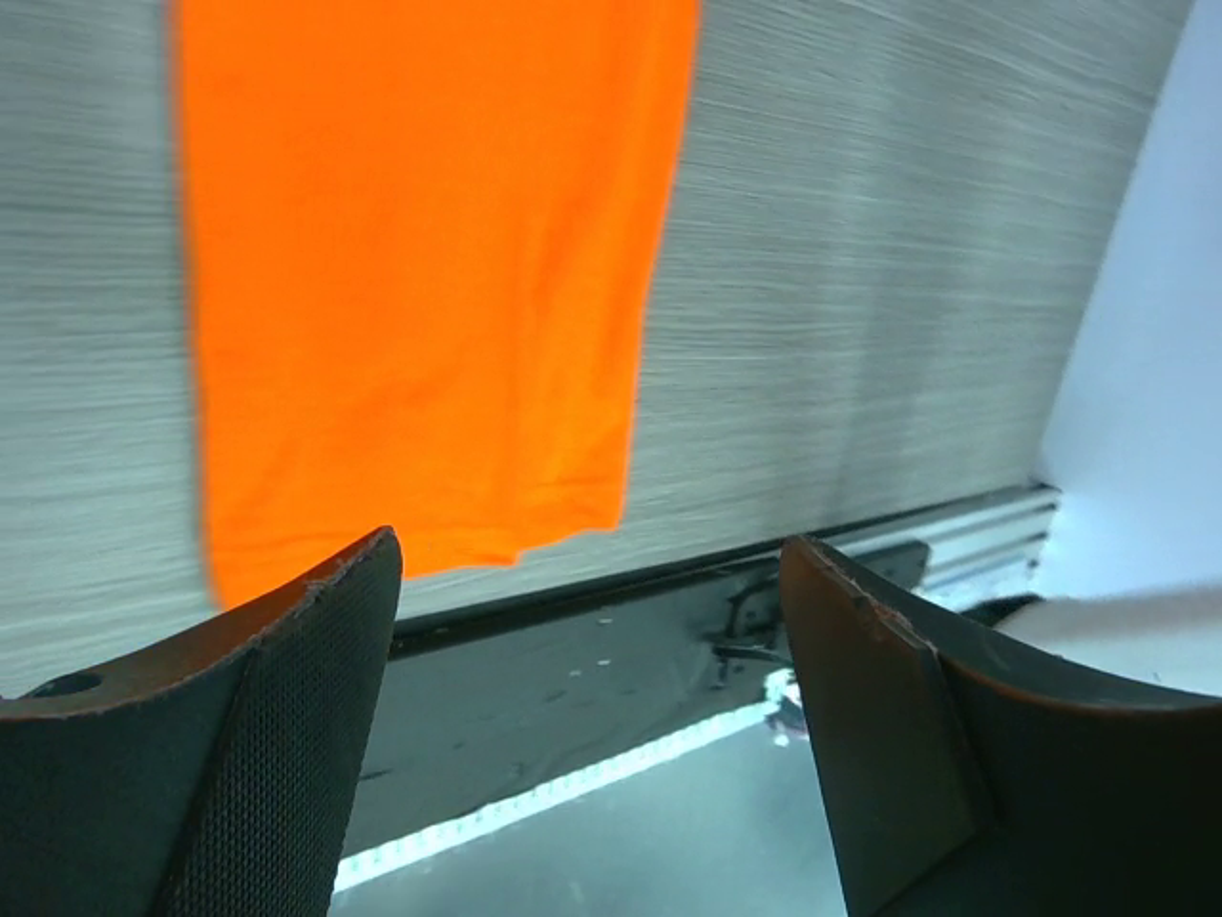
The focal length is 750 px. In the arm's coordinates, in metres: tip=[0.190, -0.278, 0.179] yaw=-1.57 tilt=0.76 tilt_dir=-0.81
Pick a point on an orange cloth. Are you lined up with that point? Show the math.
Orange cloth: at (430, 182)
Going straight down, the gripper lands at: (347, 374)
Gap right in the picture ≈ 0.036 m
Gap up in the picture ≈ 0.065 m
Picture right, in the arm's axes = (cos(yaw), sin(yaw)) = (cos(-1.57), sin(-1.57)) = (0.001, -1.000)
Picture up, in the arm's axes = (-sin(yaw), cos(yaw)) = (1.000, 0.001)
Move = gap right · picture right + gap up · picture up = 0.036 · (0.001, -1.000) + 0.065 · (1.000, 0.001) = (0.065, -0.036) m
Goal = tip + move = (0.190, -0.278) + (0.065, -0.036) = (0.255, -0.314) m
Length of the move = √(0.065² + (-0.036)²) = 0.074 m
Lined up (within 0.02 m)? 0.074 ≥ 0.02, so no
